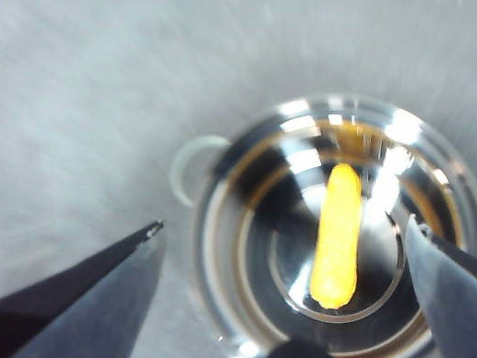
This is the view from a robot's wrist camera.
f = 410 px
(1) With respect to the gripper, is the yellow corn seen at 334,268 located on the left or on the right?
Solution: right
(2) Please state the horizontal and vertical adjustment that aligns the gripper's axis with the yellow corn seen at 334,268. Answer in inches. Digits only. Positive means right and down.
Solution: (1.4, 6.1)
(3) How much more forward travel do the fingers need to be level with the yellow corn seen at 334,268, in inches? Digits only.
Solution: 7.8
